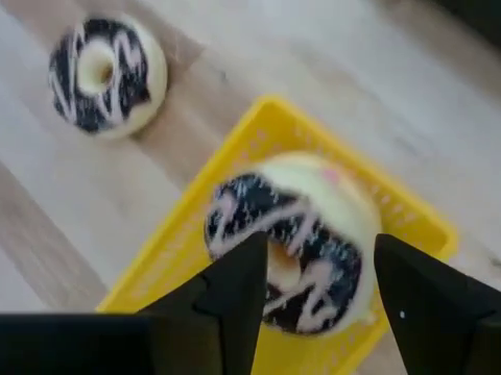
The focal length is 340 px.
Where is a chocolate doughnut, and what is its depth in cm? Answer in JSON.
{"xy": [108, 66], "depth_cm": 21.9}
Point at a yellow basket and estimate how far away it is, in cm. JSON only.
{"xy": [275, 130], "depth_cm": 17.3}
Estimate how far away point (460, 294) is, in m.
0.066
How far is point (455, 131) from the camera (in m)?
0.201
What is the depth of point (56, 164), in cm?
25.6
